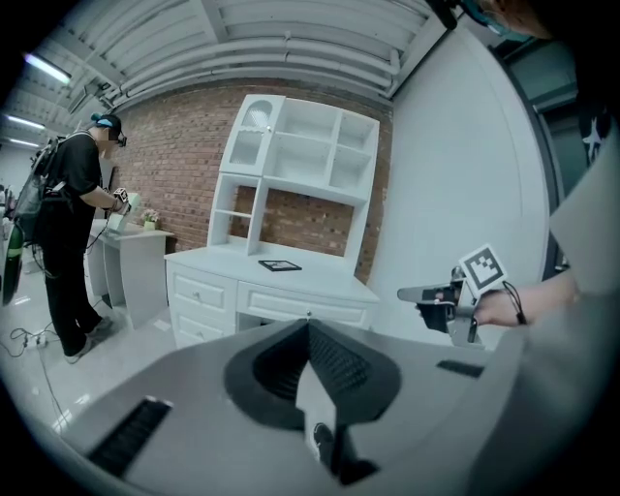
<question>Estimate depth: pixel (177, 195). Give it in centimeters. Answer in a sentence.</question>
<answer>The range from the camera to pixel (177, 195) is 106.4 cm.</answer>
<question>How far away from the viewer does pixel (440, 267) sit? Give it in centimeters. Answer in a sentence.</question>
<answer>Pixel (440, 267) sits 60.9 cm from the camera.</answer>
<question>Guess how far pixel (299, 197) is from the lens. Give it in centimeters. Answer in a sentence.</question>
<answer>Pixel (299, 197) lies at roughly 117.8 cm from the camera.</answer>
